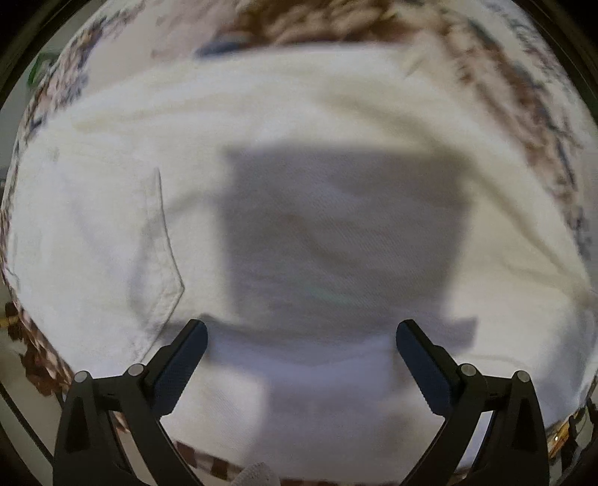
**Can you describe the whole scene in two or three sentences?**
A white cloth garment with a stitched pocket on the left lies spread over fabric with a brown, floral-looking pattern. Two dark gripper fingers reach in from the bottom of the view, and a large shadow falls across the middle of the garment.

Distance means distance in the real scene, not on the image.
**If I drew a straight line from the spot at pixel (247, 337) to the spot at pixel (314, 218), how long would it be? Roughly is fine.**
6 cm

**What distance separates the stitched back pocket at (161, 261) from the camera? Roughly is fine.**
10 cm

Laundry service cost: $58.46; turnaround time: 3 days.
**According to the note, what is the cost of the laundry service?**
The laundry service costs $58.46.

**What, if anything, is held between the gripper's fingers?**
Nothing; the fingers are open

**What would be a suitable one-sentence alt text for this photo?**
An open two-fingered gripper hovers over a white garment with a stitched pocket, lying on patterned fabric.

